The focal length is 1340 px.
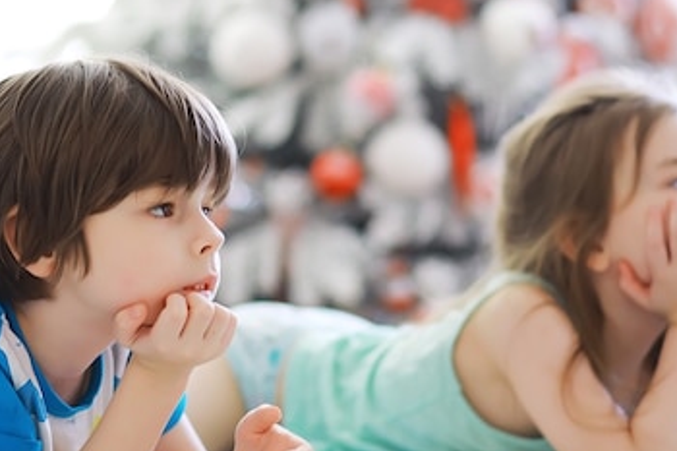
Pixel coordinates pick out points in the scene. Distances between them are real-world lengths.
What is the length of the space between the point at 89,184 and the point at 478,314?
690 millimetres

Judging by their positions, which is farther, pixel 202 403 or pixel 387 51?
pixel 387 51

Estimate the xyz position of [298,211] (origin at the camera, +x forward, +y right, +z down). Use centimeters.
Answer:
(290, -9, -3)

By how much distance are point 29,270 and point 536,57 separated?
71.0 inches

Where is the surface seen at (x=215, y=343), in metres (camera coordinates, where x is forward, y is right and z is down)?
(1.15, -0.11, 0.10)

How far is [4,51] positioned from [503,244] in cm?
162

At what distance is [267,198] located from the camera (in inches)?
114

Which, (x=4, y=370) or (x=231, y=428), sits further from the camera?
(x=231, y=428)

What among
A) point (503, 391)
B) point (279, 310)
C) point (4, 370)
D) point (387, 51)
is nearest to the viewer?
point (4, 370)

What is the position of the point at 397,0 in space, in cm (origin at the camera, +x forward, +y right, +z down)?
(295, 13, -50)

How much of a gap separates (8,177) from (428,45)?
1.75m

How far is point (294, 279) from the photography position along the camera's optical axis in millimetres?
2847

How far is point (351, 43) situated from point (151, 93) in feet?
5.47

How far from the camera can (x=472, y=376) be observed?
1.71 metres

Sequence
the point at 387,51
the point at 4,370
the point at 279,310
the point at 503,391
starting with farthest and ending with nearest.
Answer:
1. the point at 387,51
2. the point at 279,310
3. the point at 503,391
4. the point at 4,370

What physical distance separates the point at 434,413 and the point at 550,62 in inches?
50.1

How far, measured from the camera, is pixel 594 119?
5.66 ft

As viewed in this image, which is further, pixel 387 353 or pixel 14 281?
pixel 387 353

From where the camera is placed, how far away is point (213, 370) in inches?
76.8

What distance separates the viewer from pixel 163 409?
45.0 inches

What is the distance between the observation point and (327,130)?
2916 millimetres

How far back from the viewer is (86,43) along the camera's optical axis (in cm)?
299

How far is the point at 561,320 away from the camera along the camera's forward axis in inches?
63.5
